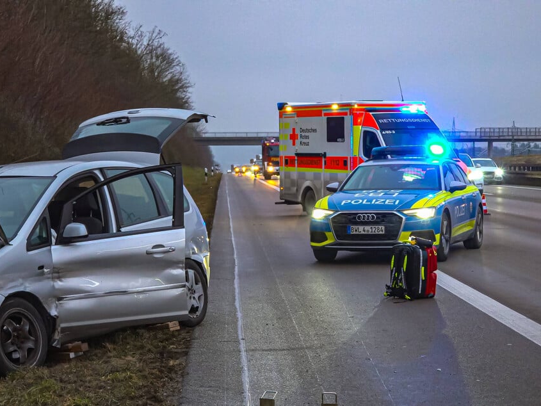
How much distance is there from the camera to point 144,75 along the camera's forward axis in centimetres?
7581

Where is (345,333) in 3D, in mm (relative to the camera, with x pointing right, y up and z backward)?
(657, -1143, -8204)

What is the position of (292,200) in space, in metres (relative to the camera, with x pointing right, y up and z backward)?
(0.59, 0.06, -24.64)

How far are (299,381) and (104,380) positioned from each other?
1.34 meters

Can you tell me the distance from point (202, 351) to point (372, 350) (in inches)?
54.0

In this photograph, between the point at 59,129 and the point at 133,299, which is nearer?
the point at 133,299

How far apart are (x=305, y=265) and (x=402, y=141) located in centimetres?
916

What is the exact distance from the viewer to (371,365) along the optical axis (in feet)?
22.8

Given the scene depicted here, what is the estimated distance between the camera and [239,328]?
8.57 meters

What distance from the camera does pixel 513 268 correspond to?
12502 mm

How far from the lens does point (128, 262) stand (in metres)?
7.38

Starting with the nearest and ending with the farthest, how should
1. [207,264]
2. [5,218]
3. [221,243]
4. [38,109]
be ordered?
[5,218] < [207,264] < [221,243] < [38,109]

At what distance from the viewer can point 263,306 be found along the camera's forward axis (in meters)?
9.81

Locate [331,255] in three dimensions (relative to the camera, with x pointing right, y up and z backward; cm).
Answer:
(89, -76, -1362)

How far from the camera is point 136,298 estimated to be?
738 centimetres

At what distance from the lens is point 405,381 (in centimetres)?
643

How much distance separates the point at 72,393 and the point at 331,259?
7.94 meters

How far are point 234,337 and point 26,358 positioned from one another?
2.12m

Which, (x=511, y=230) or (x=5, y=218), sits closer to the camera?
(x=5, y=218)

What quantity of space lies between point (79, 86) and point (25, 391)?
41.4m

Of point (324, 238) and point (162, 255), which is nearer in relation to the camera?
point (162, 255)

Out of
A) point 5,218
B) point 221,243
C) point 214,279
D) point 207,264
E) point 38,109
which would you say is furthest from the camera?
point 38,109

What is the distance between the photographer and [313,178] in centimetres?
2347
